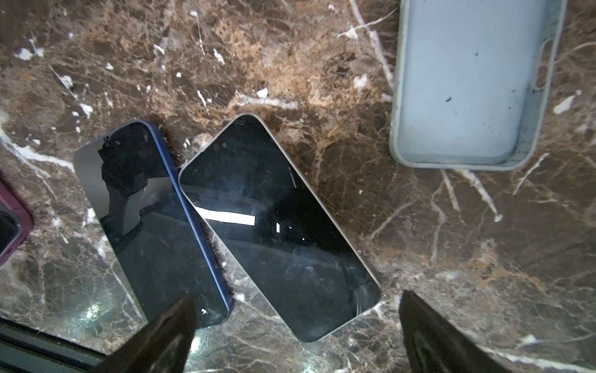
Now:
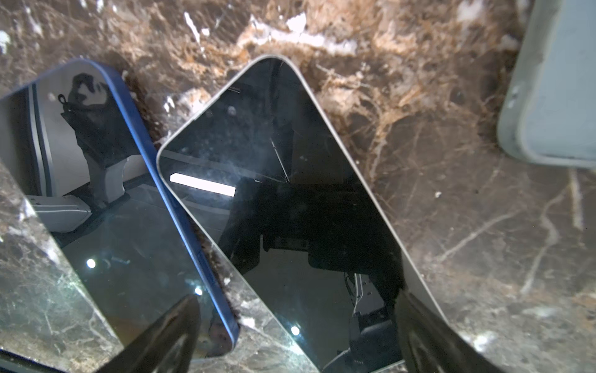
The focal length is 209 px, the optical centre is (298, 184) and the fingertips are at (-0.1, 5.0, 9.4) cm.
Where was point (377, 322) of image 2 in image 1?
[331, 289]
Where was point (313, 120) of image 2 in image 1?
[274, 149]
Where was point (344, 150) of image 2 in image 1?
[295, 168]
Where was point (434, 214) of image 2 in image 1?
[360, 205]
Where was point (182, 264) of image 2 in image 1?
[192, 249]
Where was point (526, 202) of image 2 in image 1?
[419, 194]
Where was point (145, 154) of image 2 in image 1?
[171, 174]
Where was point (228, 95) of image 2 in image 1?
[222, 136]
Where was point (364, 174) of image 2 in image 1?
[311, 181]
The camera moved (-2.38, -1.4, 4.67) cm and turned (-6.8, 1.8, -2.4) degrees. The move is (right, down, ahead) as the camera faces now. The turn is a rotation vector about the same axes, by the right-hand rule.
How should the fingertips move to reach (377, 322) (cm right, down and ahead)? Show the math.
Same point in image 1: (331, 289)
Lens distortion: small
With the camera's turn undone = (331, 289) rotated by (6.8, -1.8, 2.4) degrees = (319, 260)
Disparity in y = 260 - 322 = -62 px
Pixels from centre = 260 - 184 = 76 px
Depth = (focal length * move down - pixels from centre * move ahead) / disparity = (209 * (-1.4) - 76 * 4.67) / (-62) = (-292.6 - 354.92) / (-62) = -647.52 / (-62) = 10.4 cm
Right of the camera ≈ 4.0 cm
Down from the camera ≈ 6.4 cm
Offset = (right, down, depth) - fingertips = (4.0, 6.4, 10.4) - (-0.1, 5.0, 9.4) = (4.1, 1.4, 1.0) cm
Would closing now pinch that exact spot? maybe
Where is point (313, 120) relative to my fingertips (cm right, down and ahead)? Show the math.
Same point in image 1: (274, 149)
Lens distortion: small
With the camera's turn undone = (274, 149) rotated by (6.8, -1.8, 2.4) degrees = (269, 122)
Disparity in x = 269 - 313 = -44 px
Pixels from centre = 269 - 298 = -29 px
Depth = (focal length * move right - pixels from centre * move ahead) / disparity = (209 * (-2.38) - (-29) * 4.67) / (-44) = (-497.42 - (-135.43)) / (-44) = -361.99 / (-44) = 8.2 cm
Right of the camera = (x - centre x) * depth / focal length = (313 - 298) * 8.2 / 209 = 0.6 cm
Down from the camera = (y - centre y) * depth / focal length = (120 - 184) * 8.2 / 209 = -2.5 cm
Offset = (right, down, depth) - fingertips = (0.6, -2.5, 8.2) - (-0.1, 5.0, 9.4) = (0.7, -7.5, -1.2) cm
Would closing now pinch that exact spot? no
